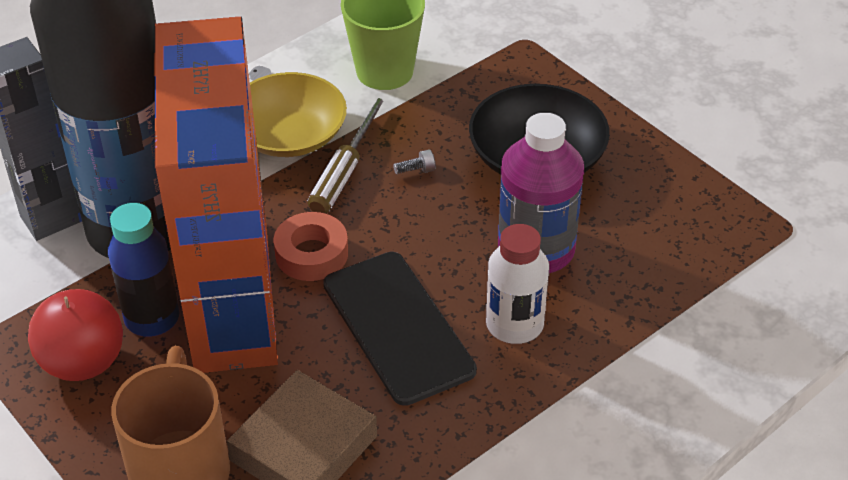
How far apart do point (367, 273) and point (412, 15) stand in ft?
0.949

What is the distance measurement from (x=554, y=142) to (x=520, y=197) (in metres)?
0.054

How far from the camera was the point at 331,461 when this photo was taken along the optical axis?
3.346 feet

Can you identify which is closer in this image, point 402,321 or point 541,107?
point 402,321

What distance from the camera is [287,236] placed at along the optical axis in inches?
46.57

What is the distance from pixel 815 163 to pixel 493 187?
287 mm

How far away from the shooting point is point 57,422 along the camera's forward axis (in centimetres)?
107.7

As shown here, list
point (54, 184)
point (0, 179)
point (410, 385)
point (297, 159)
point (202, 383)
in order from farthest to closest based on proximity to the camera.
point (0, 179) → point (297, 159) → point (54, 184) → point (410, 385) → point (202, 383)

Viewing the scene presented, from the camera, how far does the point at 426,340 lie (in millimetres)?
1120

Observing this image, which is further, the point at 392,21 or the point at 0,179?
the point at 0,179

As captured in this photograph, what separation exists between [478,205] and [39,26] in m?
0.400

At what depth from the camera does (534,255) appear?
3.519 ft

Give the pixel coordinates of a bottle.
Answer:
(142, 272)

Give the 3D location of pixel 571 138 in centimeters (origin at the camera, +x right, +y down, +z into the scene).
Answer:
(13.2, -9.1, 128.5)

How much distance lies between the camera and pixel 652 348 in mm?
1127

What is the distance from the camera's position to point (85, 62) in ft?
3.403

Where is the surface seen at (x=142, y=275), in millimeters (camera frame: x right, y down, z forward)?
(-212, 27, 1084)

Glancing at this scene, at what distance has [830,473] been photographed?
2161 mm
